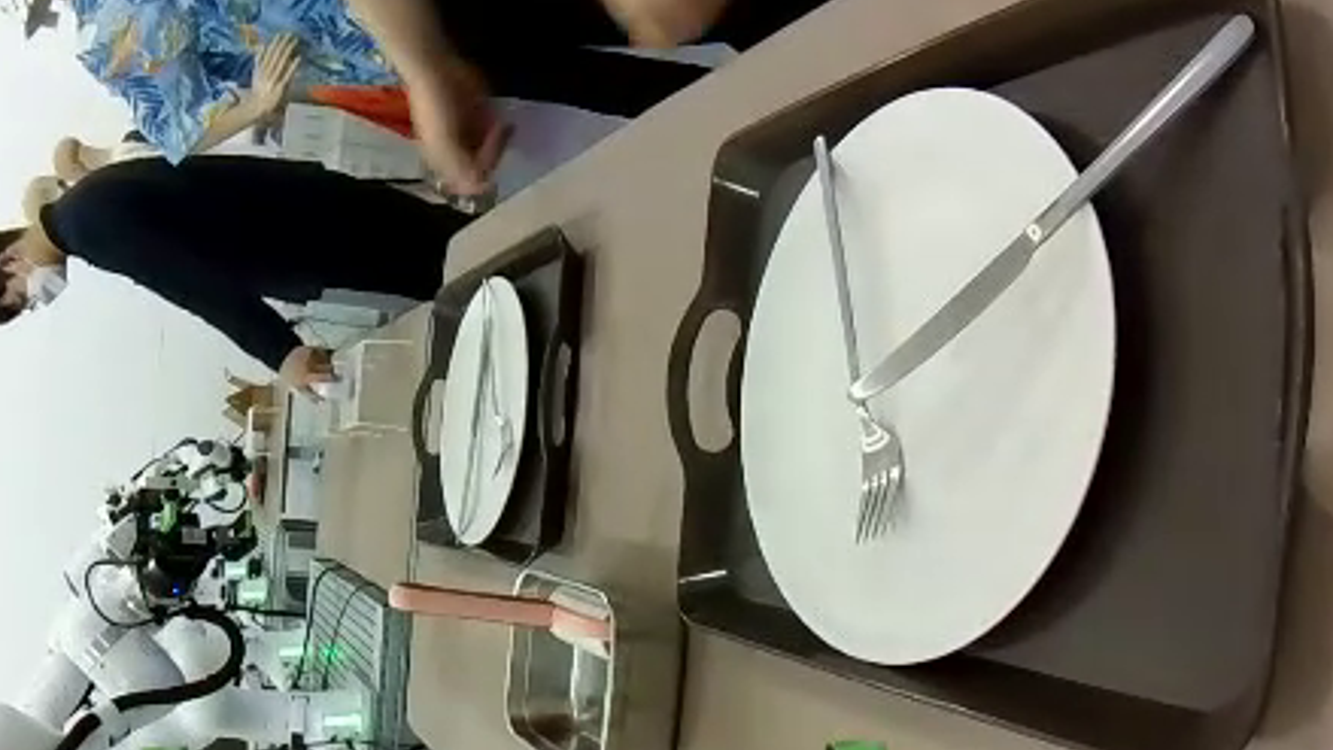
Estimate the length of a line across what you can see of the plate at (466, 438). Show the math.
Actual size ~ 26.3 cm
Edge pixels: (471, 542), (497, 279)
Apparent size = sqrt((497 - 471)**2 + (542 - 279)**2) = 264 px
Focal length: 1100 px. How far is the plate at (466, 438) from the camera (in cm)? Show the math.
Depth = focal length * actual size / apparent size = 1100 * 26.3 / 264 = 109.6 cm
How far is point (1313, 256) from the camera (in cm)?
29.7
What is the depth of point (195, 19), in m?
1.870
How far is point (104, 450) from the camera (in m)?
4.511
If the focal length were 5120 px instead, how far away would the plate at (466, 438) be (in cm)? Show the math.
Depth = focal length * actual size / apparent size = 5120 * 26.3 / 264 = 510.1 cm
